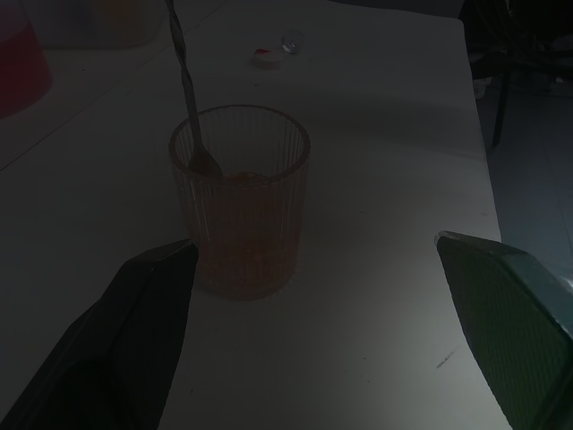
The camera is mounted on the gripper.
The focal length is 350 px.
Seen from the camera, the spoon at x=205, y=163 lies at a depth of 18 centimeters.
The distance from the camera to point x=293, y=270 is 23 centimeters.
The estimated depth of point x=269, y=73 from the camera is 43 centimeters.
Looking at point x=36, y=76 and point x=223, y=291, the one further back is point x=36, y=76.
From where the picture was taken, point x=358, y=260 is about 24 centimeters away.
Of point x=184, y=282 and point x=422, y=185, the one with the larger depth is point x=422, y=185.
